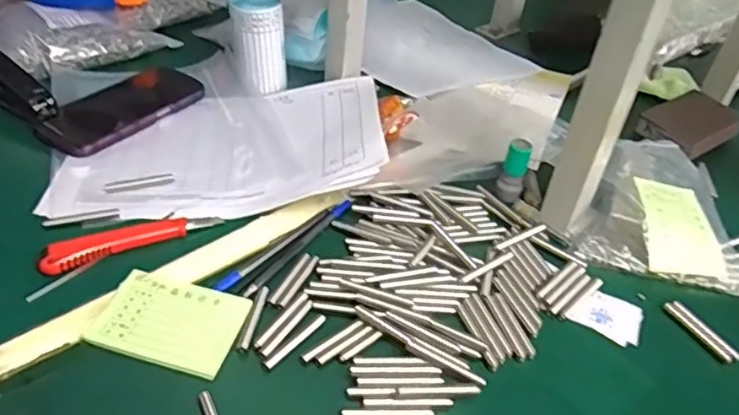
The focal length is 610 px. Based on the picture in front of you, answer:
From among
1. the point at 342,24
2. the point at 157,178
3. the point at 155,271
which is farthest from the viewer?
the point at 342,24

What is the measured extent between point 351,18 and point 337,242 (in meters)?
0.278

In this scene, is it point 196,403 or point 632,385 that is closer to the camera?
point 196,403

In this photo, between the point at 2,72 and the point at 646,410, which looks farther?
the point at 2,72

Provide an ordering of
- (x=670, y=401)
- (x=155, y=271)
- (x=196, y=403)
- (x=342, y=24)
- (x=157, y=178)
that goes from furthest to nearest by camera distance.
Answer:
(x=342, y=24), (x=157, y=178), (x=155, y=271), (x=670, y=401), (x=196, y=403)

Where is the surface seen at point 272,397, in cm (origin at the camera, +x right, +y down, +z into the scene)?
(-6.3, 12.3, 39.5)

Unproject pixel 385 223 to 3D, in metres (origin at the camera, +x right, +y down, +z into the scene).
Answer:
(0.014, 0.014, 0.530)

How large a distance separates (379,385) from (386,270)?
0.105 metres

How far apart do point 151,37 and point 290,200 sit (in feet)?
1.244

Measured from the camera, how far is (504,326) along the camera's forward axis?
45.5 cm

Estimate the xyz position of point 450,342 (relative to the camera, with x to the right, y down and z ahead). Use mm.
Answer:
(59, 97, 439)

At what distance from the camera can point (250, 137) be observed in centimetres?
61.9

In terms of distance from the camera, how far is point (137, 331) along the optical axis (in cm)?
42.5

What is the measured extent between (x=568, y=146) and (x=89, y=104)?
0.508 metres

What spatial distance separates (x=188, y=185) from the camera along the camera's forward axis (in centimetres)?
56.2

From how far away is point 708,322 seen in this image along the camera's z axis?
0.480 m

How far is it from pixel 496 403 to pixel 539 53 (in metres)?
0.591

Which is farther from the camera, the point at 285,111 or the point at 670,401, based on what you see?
the point at 285,111

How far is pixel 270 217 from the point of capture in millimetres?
528

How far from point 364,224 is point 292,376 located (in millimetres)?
162

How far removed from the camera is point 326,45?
0.685 m

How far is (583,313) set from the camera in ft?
1.563

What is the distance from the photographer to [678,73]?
32.79 inches
